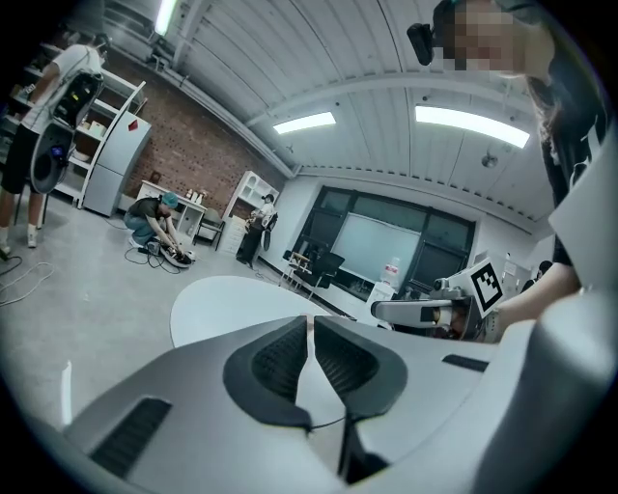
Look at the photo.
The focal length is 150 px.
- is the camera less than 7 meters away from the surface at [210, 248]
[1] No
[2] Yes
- 2
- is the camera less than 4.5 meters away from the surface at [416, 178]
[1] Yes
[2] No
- 1
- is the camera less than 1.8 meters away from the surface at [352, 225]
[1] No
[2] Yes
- 1
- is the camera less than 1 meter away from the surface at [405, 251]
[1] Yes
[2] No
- 2
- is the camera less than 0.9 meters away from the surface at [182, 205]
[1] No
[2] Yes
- 1
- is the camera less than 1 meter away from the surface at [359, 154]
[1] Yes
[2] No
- 2
